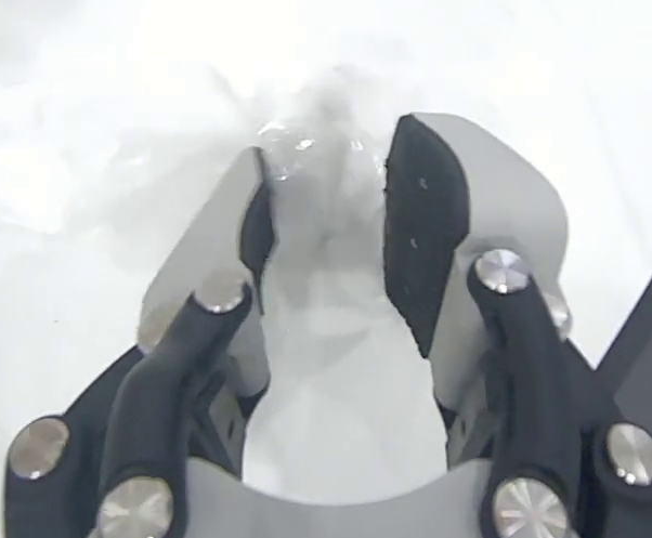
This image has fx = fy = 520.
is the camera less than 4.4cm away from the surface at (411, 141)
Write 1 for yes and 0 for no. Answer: 0
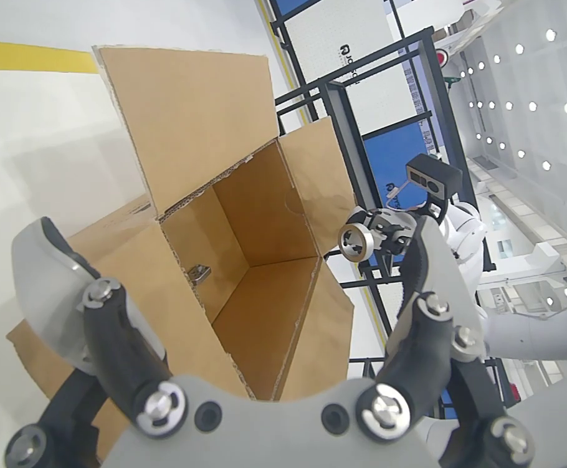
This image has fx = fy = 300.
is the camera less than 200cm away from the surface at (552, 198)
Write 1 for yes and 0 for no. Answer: 0
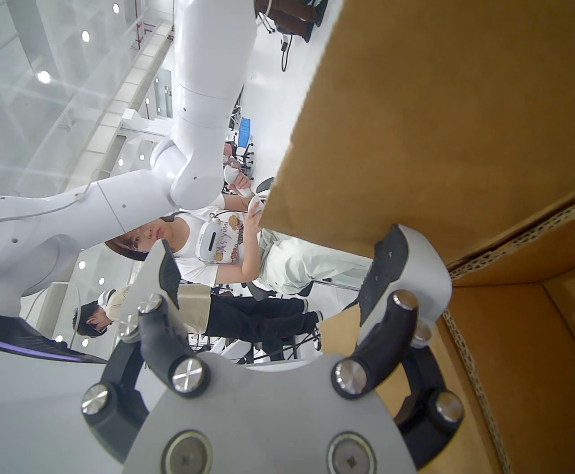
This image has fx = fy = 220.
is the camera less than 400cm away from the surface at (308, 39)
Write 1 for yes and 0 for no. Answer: 1
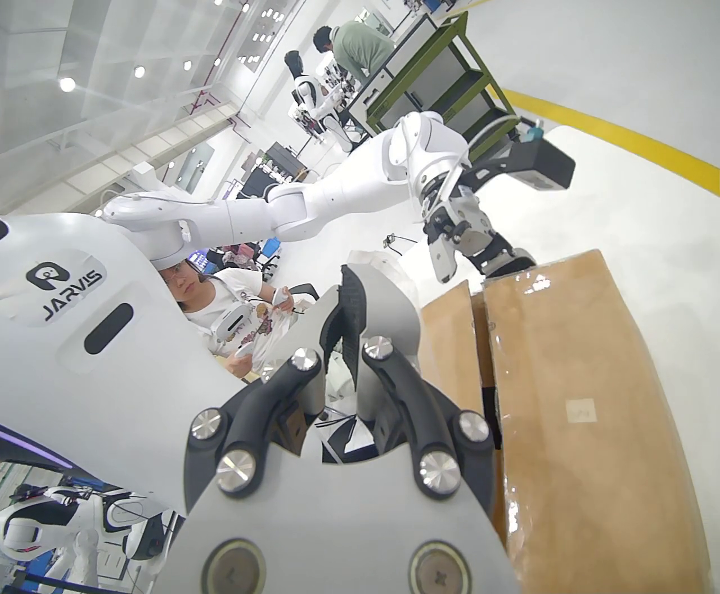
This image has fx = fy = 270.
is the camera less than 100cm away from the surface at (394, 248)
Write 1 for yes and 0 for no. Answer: 0
